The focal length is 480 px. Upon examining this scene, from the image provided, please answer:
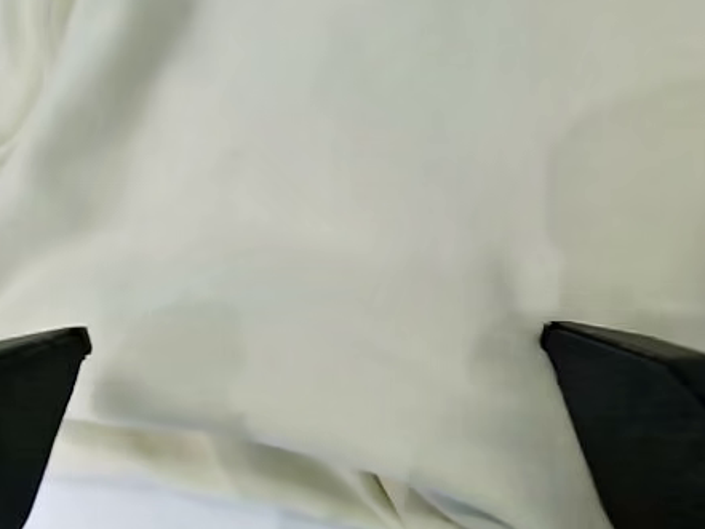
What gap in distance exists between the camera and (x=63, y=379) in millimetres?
89

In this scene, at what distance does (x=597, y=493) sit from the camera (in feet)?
0.243

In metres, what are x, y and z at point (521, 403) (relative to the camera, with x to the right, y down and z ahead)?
(0.031, 0.025, 0.086)

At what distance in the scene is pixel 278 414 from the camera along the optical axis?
0.096 m

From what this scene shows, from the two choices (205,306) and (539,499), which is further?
(205,306)

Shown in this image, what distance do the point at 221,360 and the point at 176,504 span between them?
0.138ft

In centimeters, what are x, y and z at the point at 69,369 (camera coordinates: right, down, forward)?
(-5.4, 2.0, 9.1)

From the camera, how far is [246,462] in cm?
10.1

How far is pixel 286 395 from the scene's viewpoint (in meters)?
0.098

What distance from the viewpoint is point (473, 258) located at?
98mm

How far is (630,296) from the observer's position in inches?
3.37

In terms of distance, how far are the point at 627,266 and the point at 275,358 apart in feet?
0.230

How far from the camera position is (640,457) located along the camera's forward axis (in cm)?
6.6

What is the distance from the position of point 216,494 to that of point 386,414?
1.80 inches

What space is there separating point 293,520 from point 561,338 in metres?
0.067

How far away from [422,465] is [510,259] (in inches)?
1.70

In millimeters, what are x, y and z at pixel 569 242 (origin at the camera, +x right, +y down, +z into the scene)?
(41, -4, 92)

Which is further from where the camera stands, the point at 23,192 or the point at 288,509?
the point at 23,192

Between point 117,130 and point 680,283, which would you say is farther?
point 117,130

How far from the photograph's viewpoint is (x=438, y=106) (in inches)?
4.32

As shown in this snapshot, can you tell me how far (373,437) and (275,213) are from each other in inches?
2.22
